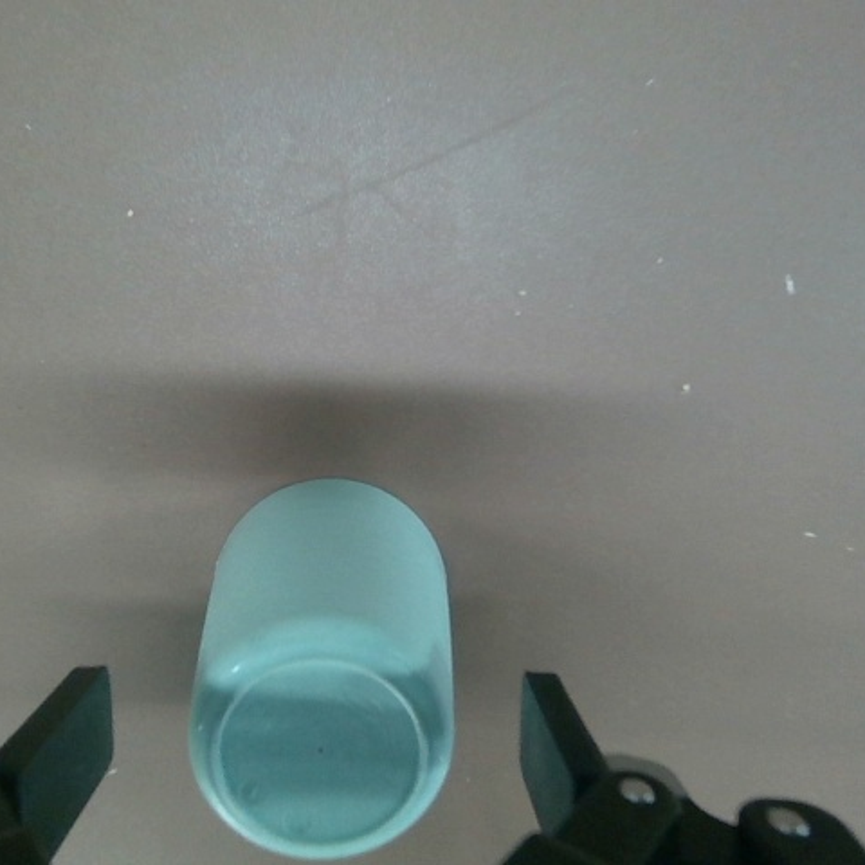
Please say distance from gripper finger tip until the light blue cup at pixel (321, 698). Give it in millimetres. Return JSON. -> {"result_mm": 27}
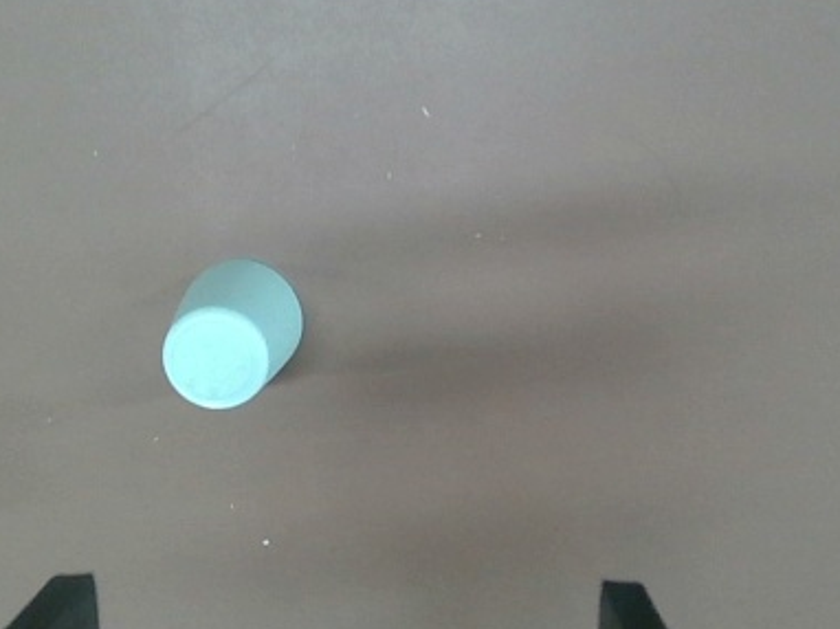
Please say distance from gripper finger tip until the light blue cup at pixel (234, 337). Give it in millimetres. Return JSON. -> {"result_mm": 295}
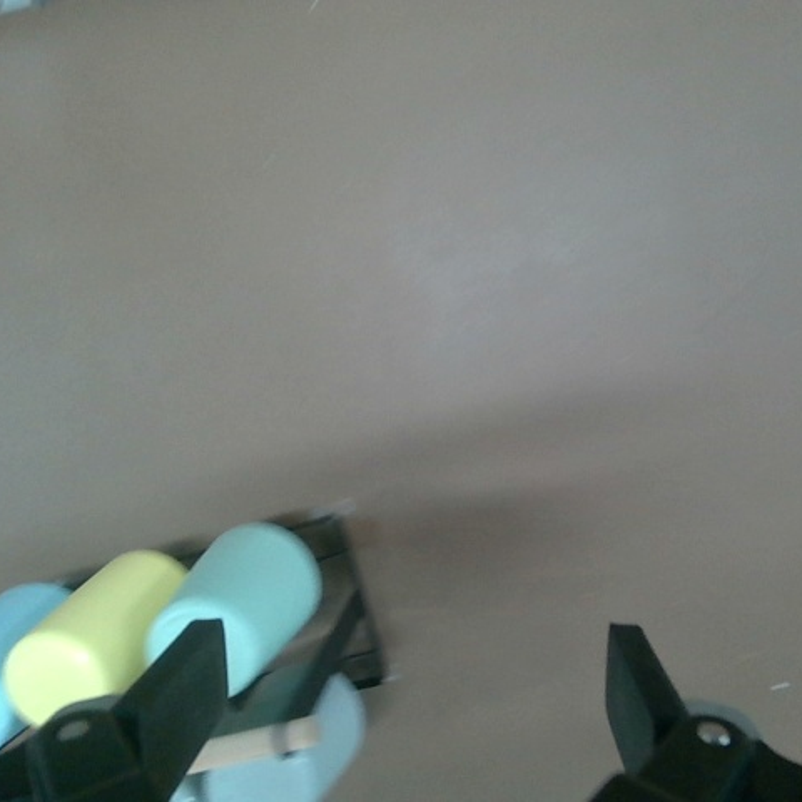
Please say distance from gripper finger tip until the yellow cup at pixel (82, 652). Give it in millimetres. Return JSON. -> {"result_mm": 242}
